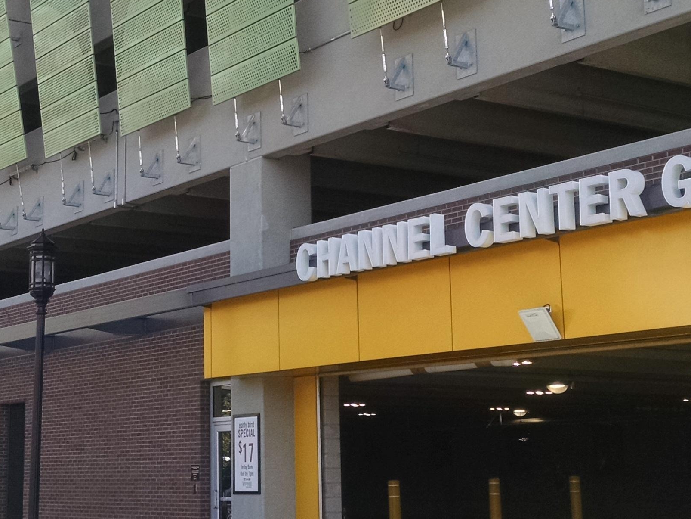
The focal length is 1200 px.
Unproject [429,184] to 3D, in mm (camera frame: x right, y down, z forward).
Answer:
(1696, -1533, 24378)

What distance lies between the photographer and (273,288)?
59.5 feet

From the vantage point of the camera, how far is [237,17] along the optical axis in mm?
19035

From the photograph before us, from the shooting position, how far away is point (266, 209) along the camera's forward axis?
63.2 feet

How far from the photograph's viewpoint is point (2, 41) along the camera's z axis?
83.5 feet

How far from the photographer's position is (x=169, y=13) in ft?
67.5

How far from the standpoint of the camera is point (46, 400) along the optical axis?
2450 cm

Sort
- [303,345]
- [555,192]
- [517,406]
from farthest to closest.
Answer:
[517,406]
[303,345]
[555,192]

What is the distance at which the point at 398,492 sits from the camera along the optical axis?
20696 mm

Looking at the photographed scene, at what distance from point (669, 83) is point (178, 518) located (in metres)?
10.8

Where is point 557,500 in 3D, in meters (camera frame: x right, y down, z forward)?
(6.30, 7.13, 36.36)

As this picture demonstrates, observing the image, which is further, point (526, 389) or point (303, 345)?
point (526, 389)

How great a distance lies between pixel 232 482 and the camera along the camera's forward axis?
64.4ft

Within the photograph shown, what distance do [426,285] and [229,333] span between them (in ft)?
14.0

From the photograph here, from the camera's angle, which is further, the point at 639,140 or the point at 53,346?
the point at 53,346

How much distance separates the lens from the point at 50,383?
80.2 feet

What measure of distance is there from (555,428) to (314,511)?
1958 cm

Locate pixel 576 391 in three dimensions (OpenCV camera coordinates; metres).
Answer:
(4.93, 2.80, 26.02)

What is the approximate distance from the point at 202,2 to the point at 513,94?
806cm

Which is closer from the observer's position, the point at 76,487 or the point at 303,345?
the point at 303,345

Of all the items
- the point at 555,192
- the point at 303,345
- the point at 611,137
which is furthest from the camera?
the point at 611,137

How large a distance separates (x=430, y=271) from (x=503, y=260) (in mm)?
1293

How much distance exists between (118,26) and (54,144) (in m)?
3.08
